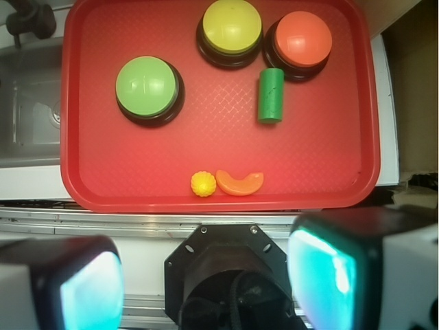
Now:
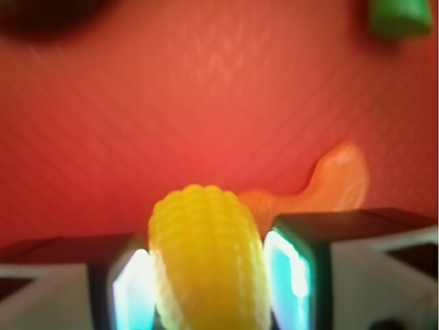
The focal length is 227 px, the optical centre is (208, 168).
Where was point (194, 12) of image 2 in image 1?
[201, 120]
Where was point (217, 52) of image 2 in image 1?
[208, 132]
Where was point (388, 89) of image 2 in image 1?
[271, 141]
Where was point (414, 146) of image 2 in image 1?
[287, 162]
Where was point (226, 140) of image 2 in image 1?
[212, 160]
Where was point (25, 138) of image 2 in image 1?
[145, 158]
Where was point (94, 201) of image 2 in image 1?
[166, 181]
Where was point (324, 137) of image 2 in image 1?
[247, 159]
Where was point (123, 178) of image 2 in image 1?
[177, 172]
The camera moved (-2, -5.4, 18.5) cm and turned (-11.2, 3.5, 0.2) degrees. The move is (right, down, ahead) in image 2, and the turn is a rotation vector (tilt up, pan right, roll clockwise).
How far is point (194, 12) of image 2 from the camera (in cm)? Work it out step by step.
Match in image 1: (201, 120)
Lens distortion: too large to triangulate
Depth: about 8.7 cm
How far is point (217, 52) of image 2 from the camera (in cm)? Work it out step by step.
Match in image 1: (208, 132)
Lens distortion: small
With the camera's turn undone = (208, 132) rotated by (11.2, -3.5, -0.2) degrees = (193, 84)
Disparity in y = 84 - 52 = 32 px
Pixels from centre = 84 - 168 = -84 px
Depth = (focal length * move down - pixels from centre * move ahead) / disparity = (227 * (-5.4) - (-84) * 18.5) / 32 = (-1225.8 - (-1554)) / 32 = 328.2 / 32 = 10.3 cm
